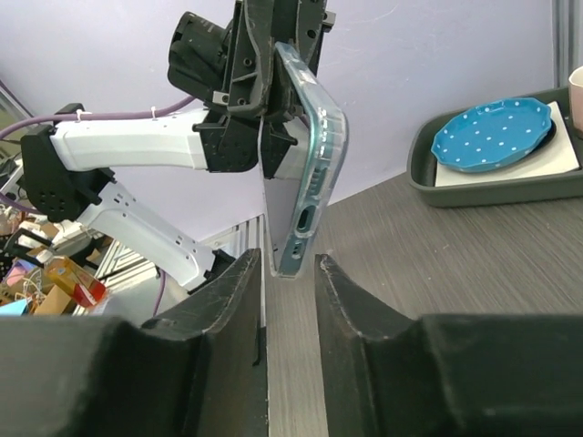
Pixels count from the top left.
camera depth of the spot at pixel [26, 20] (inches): 24.4
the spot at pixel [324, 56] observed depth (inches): 27.2
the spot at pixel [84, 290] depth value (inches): 35.7
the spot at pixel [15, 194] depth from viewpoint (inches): 27.3
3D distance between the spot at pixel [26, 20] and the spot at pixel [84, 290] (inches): 24.0
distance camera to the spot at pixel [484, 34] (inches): 27.1
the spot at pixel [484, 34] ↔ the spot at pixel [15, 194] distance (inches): 38.2
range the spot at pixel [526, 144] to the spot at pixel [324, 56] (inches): 15.4
